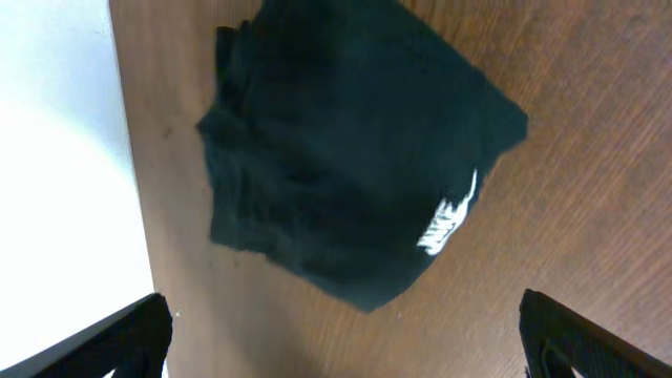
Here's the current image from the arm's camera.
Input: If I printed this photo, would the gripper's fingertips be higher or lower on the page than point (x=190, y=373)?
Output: higher
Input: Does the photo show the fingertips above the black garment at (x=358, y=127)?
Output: no
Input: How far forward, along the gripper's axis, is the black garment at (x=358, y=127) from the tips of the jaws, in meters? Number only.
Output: 0.071
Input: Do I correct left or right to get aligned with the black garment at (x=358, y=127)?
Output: right
